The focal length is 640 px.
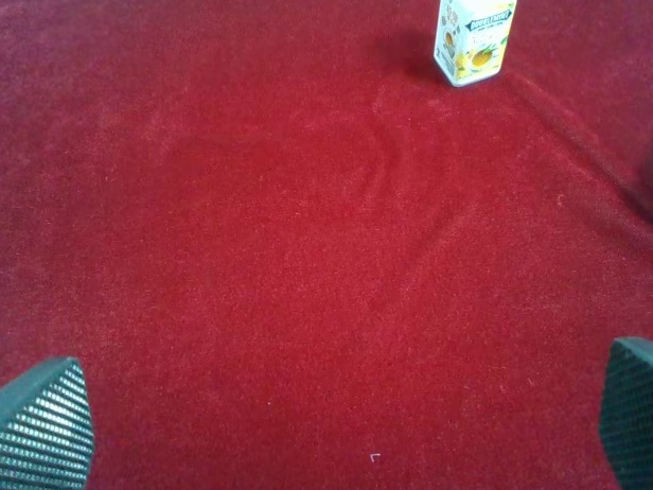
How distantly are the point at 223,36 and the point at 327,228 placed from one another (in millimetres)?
217

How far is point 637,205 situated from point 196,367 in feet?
1.029

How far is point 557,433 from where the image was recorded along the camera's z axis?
0.361m

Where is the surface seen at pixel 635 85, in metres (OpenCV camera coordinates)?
(0.242, -0.125, 0.512)

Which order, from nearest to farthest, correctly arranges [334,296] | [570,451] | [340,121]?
1. [570,451]
2. [334,296]
3. [340,121]

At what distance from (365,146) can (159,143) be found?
0.503 feet

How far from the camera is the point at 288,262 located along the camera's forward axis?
0.425 meters

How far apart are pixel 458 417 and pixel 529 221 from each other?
0.492ft

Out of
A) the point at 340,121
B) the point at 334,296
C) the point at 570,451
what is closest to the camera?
the point at 570,451

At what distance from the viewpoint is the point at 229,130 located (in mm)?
490

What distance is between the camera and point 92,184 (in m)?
0.464

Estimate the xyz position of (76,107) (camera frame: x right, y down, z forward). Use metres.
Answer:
(-0.194, -0.107, 0.506)

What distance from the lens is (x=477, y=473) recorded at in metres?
0.350

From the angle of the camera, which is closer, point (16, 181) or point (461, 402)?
point (461, 402)

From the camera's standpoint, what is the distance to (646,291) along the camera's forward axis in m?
0.410

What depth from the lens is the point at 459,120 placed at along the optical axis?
0.494 metres

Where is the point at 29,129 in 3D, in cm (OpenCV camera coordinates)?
(-22.5, -8.7, 49.3)

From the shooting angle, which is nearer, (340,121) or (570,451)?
(570,451)

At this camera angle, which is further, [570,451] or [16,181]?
[16,181]

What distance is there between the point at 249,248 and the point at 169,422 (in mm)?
123

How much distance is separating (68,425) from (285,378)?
276 millimetres

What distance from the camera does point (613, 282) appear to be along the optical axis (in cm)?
41.4

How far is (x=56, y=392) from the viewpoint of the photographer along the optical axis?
105mm
